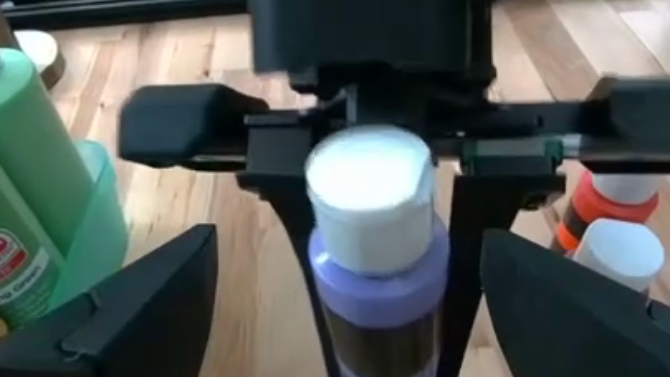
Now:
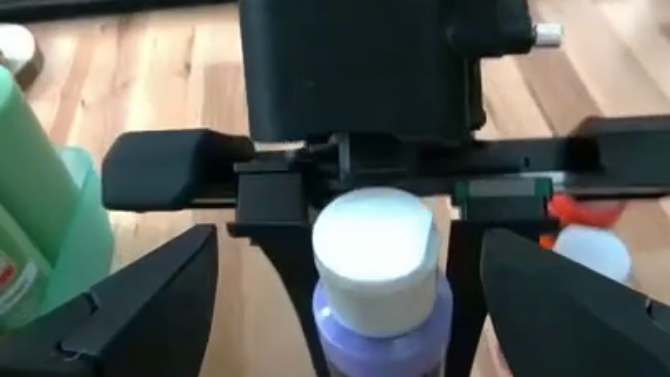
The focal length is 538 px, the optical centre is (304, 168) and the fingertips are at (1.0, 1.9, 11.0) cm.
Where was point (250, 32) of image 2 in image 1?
out of view
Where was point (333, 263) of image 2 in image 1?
[328, 196]
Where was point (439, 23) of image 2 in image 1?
out of view
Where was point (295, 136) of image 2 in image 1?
[301, 75]
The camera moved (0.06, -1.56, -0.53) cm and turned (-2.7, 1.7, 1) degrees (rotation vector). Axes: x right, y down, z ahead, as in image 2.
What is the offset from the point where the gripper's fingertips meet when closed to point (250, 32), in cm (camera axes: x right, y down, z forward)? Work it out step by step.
Match in image 1: out of view, so can't triangulate
Depth ≈ 11.3 cm
Right of the camera = (x - centre x) × depth / focal length = (250 - 304) × 11.3 / 538 = -1.1 cm
Down from the camera = (y - centre y) × depth / focal length = (32 - 168) × 11.3 / 538 = -2.9 cm
From the fingertips = (right, down, depth) - fingertips = (-1.1, -2.9, 11.3) - (1.0, 1.9, 11.0) = (-2.1, -4.8, 0.3) cm
If I closed now, would that point be between the fingertips? no
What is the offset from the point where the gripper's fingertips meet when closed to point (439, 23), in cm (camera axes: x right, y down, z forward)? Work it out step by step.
Match in image 1: out of view, so can't triangulate
Depth ≈ 10.4 cm
Right of the camera = (x - centre x) × depth / focal length = (439 - 304) × 10.4 / 538 = 2.6 cm
Down from the camera = (y - centre y) × depth / focal length = (23 - 168) × 10.4 / 538 = -2.8 cm
From the fingertips = (right, down, depth) - fingertips = (2.6, -2.8, 10.4) - (1.0, 1.9, 11.0) = (1.6, -4.7, -0.6) cm
If I closed now, would that point be between the fingertips? no
